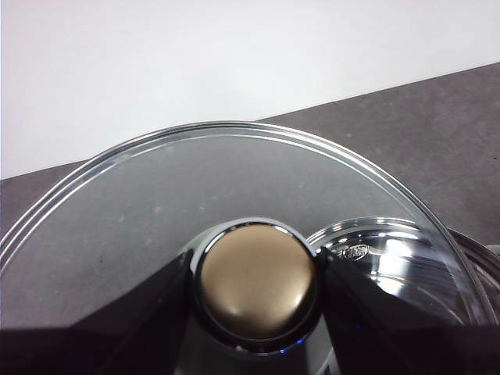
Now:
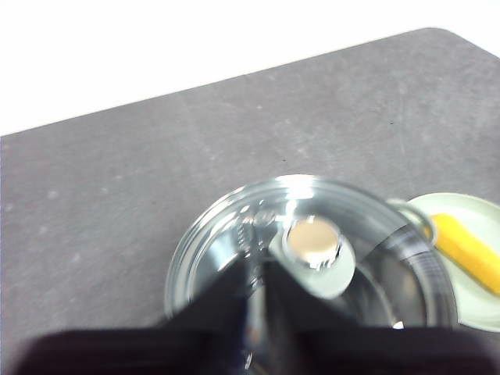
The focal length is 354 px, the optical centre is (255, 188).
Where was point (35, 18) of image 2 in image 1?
[154, 55]
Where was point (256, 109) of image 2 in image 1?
[345, 138]
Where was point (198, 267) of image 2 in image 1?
hidden
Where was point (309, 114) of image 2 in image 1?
[402, 144]
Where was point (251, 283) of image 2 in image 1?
moved
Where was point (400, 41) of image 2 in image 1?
out of view
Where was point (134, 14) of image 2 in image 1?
[237, 50]
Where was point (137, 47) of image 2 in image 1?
[236, 79]
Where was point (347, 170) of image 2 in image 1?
[443, 206]
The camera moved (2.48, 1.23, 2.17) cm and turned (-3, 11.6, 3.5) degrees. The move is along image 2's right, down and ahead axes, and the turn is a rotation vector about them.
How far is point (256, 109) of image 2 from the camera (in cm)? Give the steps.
In image 1: (345, 138)
Lens distortion: small
Without the rotation = (345, 138) rotated by (3, -11.6, -3.5) degrees = (268, 117)
Disparity in x = 268 - 256 = 12 px
Pixels from centre = 268 - 255 = 13 px
Depth = (focal length · move right - pixels from centre · move ahead) / disparity = (354 · 2.48 - 13 · 2.17) / 12 = (877.92 - 28.21) / 12 = 849.71 / 12 = 70.8 cm
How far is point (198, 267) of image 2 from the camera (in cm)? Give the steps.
In image 1: hidden, so can't triangulate
Depth by eye ≈ 34.2 cm
